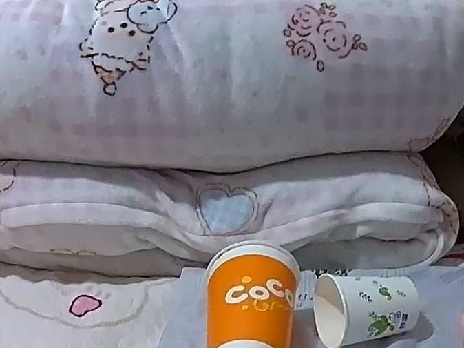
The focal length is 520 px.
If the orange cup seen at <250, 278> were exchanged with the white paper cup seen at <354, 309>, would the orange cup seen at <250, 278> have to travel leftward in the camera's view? no
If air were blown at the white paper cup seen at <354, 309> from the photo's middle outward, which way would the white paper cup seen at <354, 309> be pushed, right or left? right
